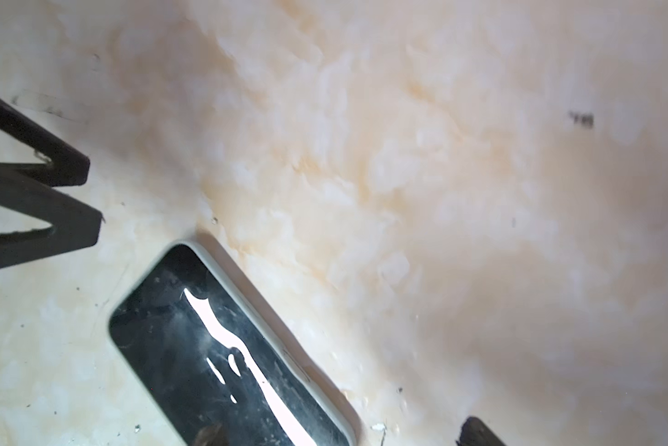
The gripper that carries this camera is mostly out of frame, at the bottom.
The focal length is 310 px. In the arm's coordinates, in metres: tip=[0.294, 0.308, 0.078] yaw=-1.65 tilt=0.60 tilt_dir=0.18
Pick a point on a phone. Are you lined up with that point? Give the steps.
Phone: pixel (209, 360)
Where the gripper would land if it went straight down: (361, 377)
Gap right in the picture ≈ -0.084 m
Gap up in the picture ≈ 0.008 m
Picture right, in the arm's axes = (cos(yaw), sin(yaw)) = (cos(-1.65), sin(-1.65)) = (-0.079, -0.997)
Picture up, in the arm's axes = (-sin(yaw), cos(yaw)) = (0.997, -0.079)
Move = gap right × picture right + gap up × picture up = -0.084 × (-0.079, -0.997) + 0.008 × (0.997, -0.079) = (0.015, 0.083) m
New position = tip + move = (0.294, 0.308) + (0.015, 0.083) = (0.309, 0.391) m
Length of the move = √(0.015² + 0.083²) = 0.084 m
Lined up (within 0.02 m)? 0.084 ≥ 0.02, so no
